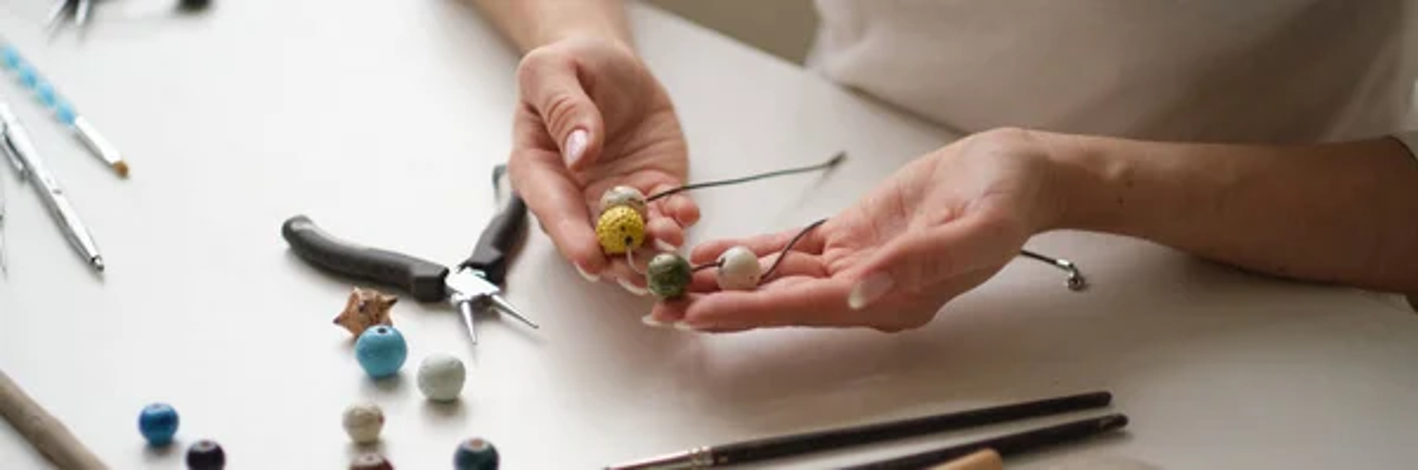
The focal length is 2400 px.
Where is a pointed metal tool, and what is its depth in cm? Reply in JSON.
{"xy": [424, 272], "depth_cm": 92.9}
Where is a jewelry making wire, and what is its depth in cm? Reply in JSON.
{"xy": [755, 178], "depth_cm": 104.7}
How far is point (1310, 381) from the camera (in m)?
0.903
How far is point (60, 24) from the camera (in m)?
1.151
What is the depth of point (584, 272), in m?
0.932
